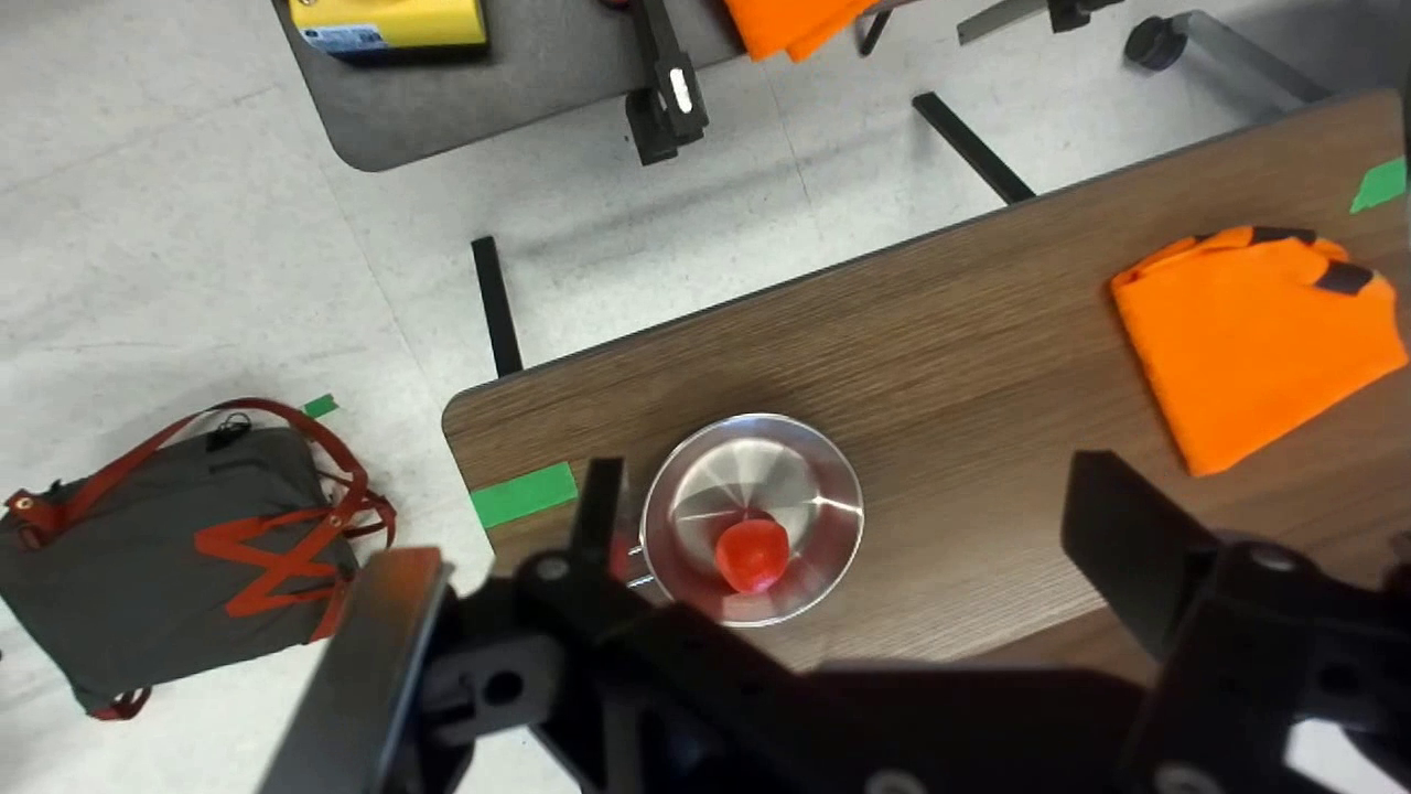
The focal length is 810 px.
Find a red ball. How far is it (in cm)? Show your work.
Pixel: (752, 547)
Opposite edges: (752, 519), (752, 593)
Span in the image = 593 - 519 = 74 px
Physical span ≈ 4.7 cm
Depth = focal length × physical span / span in the image = 810 × 4.7 / 74 = 51.4 cm
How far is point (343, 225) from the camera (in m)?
1.087
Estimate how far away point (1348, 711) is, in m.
0.114
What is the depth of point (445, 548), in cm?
123.0
